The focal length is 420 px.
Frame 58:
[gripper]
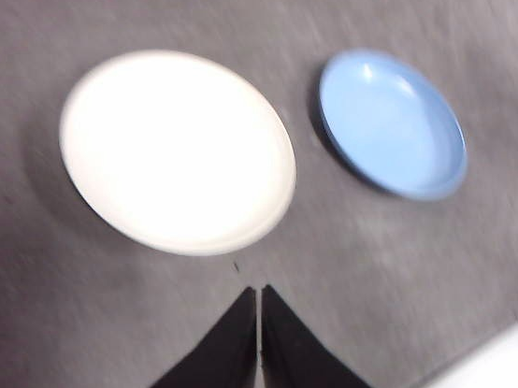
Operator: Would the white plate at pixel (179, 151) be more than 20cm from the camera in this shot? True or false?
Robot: true
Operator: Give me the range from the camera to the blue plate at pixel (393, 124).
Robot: 51.8cm
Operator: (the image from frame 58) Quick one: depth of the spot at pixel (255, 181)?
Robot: 40.0cm
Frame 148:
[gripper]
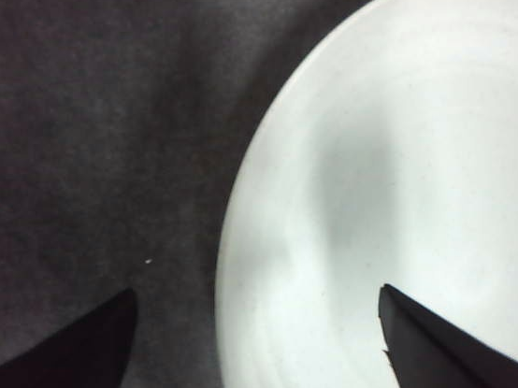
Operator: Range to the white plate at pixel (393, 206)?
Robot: 15.2cm
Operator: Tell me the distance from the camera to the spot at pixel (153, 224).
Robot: 13.6cm
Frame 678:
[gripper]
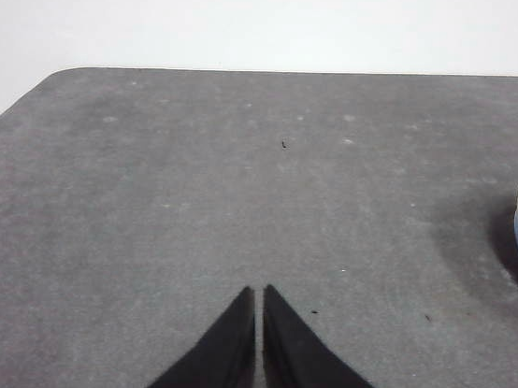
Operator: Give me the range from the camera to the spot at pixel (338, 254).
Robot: 32.2cm
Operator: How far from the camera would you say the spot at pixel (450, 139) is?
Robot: 50.4cm
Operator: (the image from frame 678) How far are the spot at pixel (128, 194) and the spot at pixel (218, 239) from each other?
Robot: 10.3cm
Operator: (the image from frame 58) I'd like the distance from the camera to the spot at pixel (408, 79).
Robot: 55.5cm
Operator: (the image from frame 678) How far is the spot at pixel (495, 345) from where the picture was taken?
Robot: 25.6cm
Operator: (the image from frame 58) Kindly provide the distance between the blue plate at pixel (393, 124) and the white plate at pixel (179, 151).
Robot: 27.3cm
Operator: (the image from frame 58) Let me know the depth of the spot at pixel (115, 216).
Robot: 32.5cm
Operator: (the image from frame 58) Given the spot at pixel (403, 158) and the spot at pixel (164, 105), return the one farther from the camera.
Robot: the spot at pixel (403, 158)
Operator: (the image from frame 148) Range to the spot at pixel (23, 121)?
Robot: 12.7cm
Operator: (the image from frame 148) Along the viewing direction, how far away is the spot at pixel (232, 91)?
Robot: 14.1cm
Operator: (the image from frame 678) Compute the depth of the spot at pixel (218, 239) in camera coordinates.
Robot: 33.3cm
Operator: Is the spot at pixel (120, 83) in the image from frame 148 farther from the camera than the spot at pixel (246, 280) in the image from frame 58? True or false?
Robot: false
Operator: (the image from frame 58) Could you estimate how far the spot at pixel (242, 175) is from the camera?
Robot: 40.1cm
